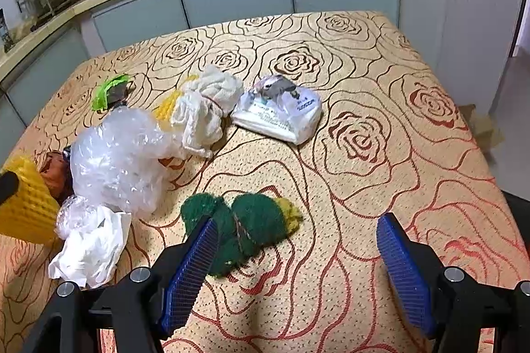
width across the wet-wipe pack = 7.1 cm
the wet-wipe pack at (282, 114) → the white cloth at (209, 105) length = 6.5 cm
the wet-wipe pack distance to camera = 22.8 cm
